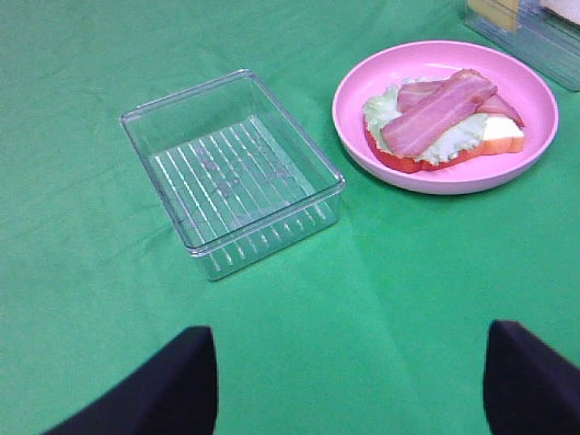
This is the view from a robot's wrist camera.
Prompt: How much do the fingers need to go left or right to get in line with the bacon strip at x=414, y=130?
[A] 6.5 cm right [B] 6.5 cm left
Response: A

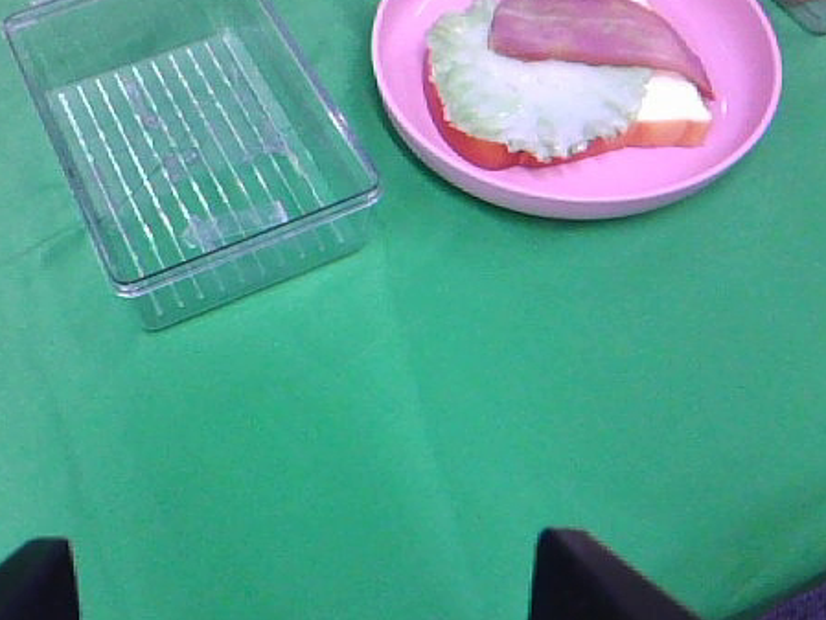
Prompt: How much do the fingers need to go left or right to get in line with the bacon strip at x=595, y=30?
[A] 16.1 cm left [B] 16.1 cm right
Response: B

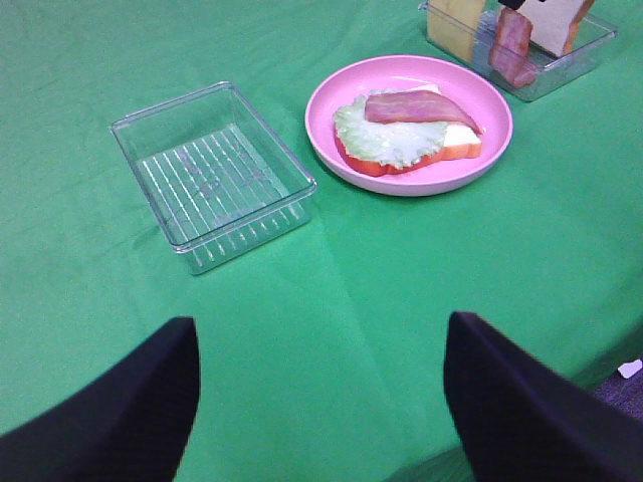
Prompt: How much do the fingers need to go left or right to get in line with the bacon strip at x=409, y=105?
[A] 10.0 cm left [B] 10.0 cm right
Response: B

